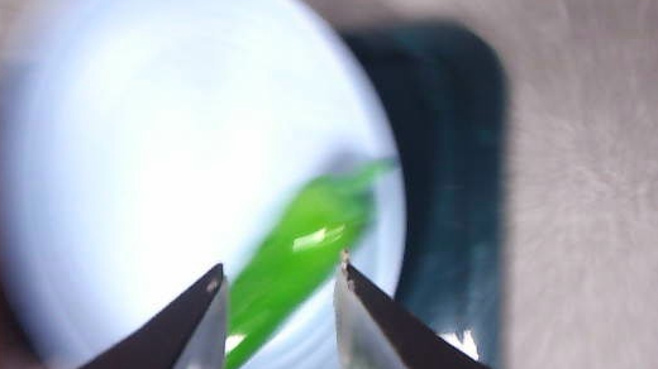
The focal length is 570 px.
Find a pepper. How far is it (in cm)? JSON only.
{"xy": [304, 254], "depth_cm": 20.4}
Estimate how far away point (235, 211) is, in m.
0.25
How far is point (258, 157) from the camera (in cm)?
24.3
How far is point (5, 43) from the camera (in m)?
0.32
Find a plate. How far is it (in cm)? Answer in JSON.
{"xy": [146, 144], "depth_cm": 27.0}
